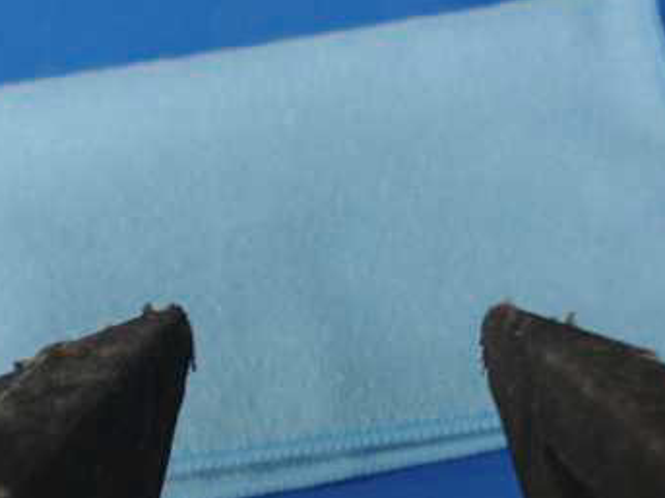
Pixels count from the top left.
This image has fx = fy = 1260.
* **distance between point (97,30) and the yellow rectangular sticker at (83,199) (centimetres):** No yellow rectangular sticker visible.
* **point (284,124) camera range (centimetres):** 38.8
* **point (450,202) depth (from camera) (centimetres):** 37.5
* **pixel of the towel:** (256,206)
